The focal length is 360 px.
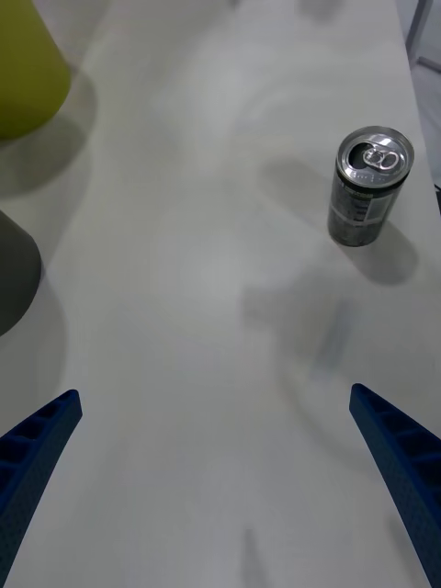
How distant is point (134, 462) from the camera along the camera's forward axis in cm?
32.8

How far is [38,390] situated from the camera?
0.371m

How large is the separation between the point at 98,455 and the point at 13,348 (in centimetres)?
15.5

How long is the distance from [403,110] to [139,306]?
0.347m

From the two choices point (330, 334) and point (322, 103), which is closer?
point (330, 334)

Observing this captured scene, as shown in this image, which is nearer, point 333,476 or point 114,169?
point 333,476

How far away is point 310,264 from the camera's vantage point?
1.147 feet

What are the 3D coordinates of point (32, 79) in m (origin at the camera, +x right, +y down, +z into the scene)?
(-0.229, -0.265, 0.438)

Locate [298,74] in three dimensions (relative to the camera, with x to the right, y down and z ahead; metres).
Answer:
(0.093, -0.260, 0.422)

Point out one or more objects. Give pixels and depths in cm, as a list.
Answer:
- can (368, 188): 25.4 cm

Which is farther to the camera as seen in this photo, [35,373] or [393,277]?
[35,373]

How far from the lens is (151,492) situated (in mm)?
318

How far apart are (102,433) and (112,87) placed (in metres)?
0.431

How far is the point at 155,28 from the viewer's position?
0.494 meters

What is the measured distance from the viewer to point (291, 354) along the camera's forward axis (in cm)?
32.8

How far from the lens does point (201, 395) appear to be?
334mm

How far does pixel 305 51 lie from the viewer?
16.91 inches

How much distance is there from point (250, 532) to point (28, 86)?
0.540 meters
